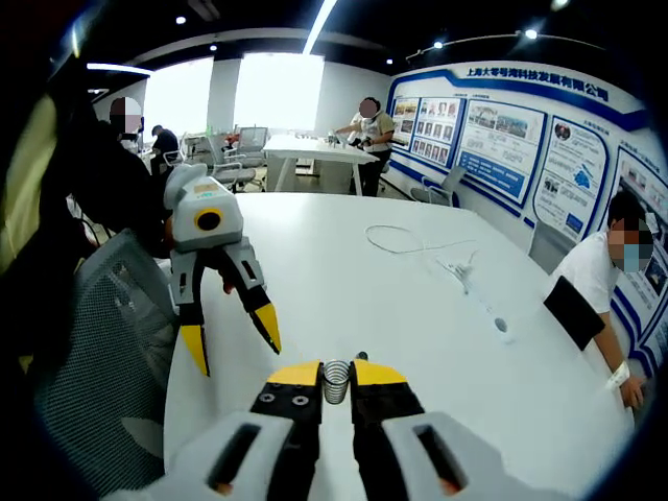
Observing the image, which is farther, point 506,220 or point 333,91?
point 333,91

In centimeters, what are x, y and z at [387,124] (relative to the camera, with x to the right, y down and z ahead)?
(58.5, -156.5, 218.8)

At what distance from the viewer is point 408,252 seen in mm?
552

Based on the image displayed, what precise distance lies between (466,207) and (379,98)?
3.239 m

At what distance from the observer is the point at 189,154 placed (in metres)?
3.474

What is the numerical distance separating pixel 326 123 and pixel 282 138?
140.8 centimetres

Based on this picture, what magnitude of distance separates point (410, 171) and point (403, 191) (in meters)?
0.411

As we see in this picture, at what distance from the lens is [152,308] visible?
0.237 metres

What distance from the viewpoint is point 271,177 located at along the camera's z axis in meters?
2.589

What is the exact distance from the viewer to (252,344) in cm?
27.5

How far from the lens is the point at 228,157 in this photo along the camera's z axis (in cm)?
235.0

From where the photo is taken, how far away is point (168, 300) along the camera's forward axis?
0.895ft

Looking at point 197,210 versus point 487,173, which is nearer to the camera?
point 197,210

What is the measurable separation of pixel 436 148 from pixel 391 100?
2010 mm

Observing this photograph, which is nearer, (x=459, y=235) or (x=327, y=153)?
(x=459, y=235)

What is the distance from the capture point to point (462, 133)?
7.146 feet

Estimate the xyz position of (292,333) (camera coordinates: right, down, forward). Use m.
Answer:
(-0.066, 0.110, 0.305)

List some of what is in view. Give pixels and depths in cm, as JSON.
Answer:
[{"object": "held spring", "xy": [334, 385], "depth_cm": 10.7}]
